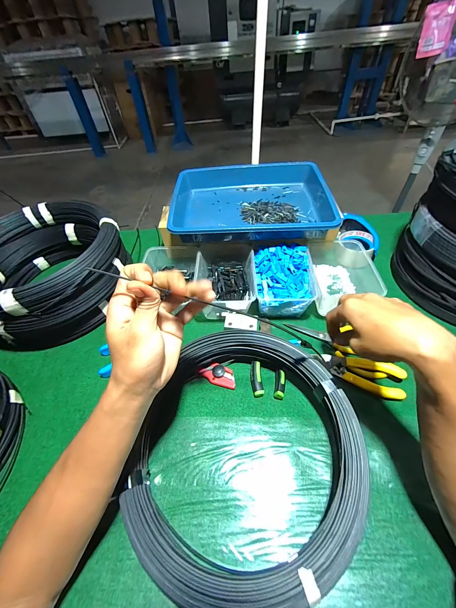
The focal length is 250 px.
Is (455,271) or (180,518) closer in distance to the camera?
(180,518)

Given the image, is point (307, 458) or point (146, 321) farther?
point (307, 458)

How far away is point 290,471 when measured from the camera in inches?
12.94

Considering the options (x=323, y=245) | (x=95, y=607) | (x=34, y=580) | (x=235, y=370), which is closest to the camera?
(x=34, y=580)

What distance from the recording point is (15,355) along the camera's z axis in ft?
1.571

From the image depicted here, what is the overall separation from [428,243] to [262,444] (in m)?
0.448

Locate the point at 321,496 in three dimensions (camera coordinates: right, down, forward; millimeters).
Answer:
(117, 242, 307)

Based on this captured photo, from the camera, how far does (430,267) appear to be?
45.8 cm

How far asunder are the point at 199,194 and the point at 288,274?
1.139 feet

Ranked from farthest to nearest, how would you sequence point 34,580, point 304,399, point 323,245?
point 323,245
point 304,399
point 34,580

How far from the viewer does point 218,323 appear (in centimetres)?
49.7

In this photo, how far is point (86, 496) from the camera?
23.2 centimetres

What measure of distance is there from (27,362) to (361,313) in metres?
0.573

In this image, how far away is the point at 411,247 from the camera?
18.92 inches

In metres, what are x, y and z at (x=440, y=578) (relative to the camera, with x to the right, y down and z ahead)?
(0.221, 0.286, 0.255)

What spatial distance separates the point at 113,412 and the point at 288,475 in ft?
0.807

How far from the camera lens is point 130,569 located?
10.92 inches

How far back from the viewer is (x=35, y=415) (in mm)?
405

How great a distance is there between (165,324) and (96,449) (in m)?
0.134

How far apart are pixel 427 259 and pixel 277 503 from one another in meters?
0.476

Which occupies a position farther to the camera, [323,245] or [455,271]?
[323,245]

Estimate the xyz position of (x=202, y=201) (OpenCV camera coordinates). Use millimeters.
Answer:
(-65, -260, 626)

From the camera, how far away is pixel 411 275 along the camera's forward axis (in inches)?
19.63
